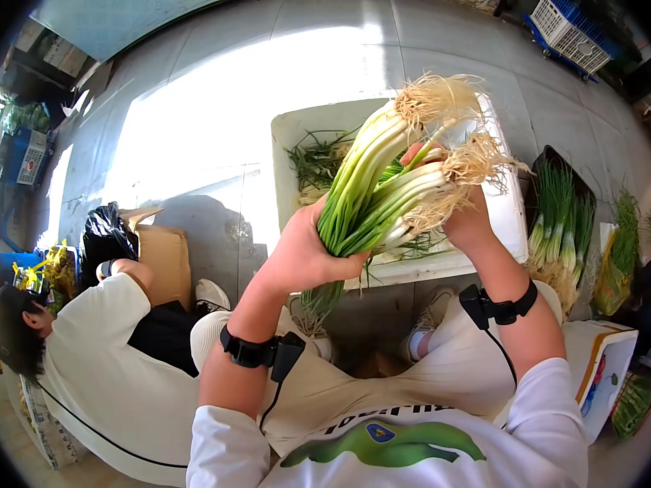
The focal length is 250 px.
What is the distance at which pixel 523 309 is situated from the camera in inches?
9.06

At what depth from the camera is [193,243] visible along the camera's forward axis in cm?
86.1

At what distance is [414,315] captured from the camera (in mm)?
761

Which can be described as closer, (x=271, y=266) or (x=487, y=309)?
(x=271, y=266)

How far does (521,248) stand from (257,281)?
0.553m

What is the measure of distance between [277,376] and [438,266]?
36.3 centimetres

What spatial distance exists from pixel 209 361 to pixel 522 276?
40.2cm

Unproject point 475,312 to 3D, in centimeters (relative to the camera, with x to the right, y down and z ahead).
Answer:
(21.7, 9.7, 30.6)

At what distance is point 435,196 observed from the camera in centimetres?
19.1

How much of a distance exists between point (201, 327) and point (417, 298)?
25.17 inches

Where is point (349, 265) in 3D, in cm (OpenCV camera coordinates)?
(2.3, 2.0, 23.6)

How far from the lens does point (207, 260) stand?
849 mm

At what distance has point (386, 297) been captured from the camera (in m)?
0.775

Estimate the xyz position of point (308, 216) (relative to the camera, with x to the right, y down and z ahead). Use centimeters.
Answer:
(-1.7, -2.6, 24.3)

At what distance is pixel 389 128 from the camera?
147 millimetres

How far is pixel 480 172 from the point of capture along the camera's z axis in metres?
0.142

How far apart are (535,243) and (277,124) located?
81.9 cm

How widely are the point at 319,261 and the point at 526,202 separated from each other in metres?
0.916

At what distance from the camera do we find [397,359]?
2.392 feet
